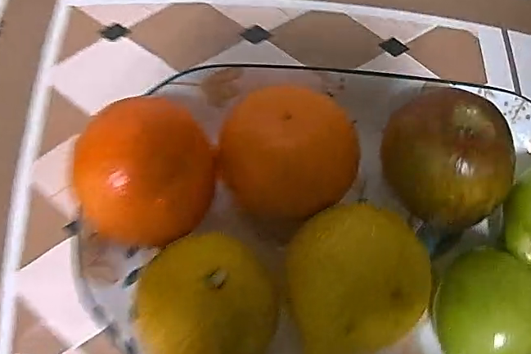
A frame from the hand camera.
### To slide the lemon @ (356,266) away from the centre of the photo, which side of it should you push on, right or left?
left

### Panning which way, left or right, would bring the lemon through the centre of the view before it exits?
right

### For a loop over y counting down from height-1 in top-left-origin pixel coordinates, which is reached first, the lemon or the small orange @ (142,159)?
the lemon

